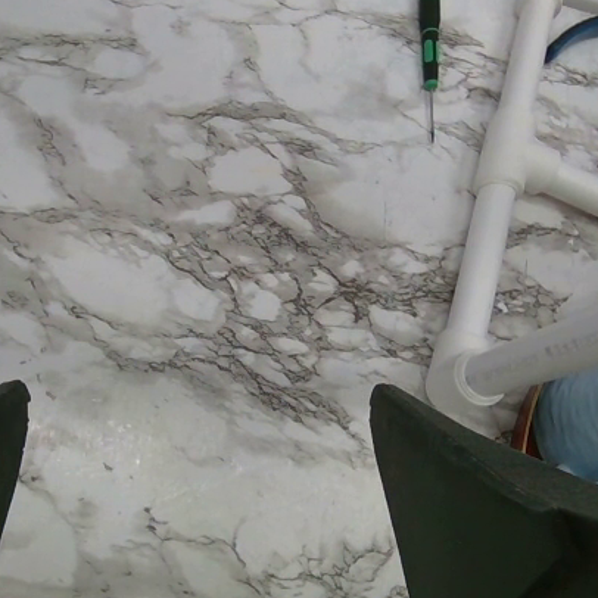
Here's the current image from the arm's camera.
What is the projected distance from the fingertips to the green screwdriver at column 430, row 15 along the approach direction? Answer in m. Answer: 0.408
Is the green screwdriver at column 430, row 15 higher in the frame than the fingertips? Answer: yes
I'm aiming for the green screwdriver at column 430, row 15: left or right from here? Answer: right
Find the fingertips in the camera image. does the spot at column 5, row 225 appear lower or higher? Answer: higher
